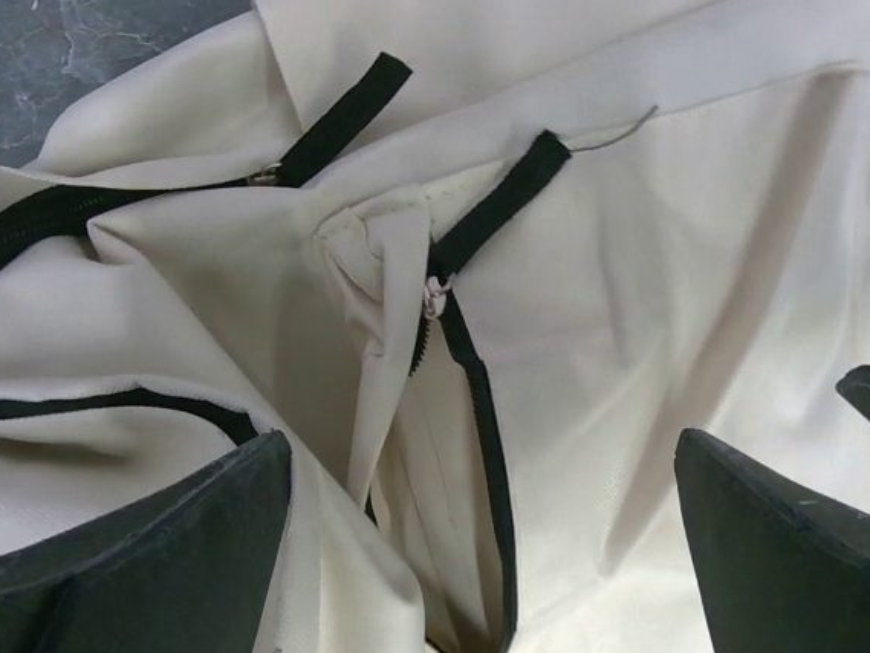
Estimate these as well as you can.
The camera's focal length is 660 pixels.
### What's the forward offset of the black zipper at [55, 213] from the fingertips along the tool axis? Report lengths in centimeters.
Close to 6.7 cm.

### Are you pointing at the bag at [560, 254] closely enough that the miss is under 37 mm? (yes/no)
yes

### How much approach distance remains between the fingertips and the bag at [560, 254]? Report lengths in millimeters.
That'd be 63 mm.

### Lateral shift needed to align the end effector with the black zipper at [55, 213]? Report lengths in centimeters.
Best guess: 11.8 cm to the left.

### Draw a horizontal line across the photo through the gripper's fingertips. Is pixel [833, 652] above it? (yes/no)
No.

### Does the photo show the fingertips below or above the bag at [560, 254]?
The fingertips appear below the bag at [560, 254] in the photo.

